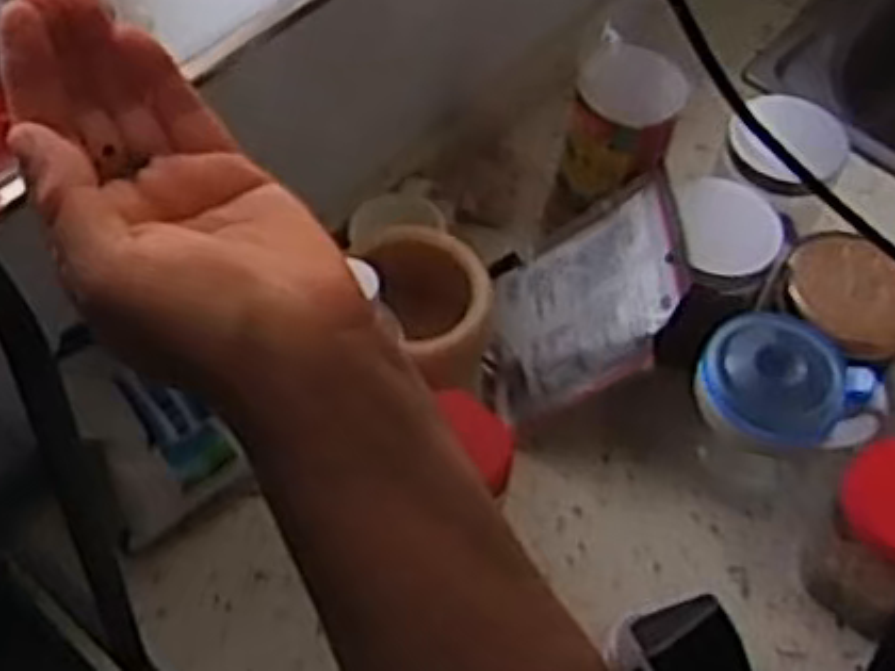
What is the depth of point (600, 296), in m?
0.805
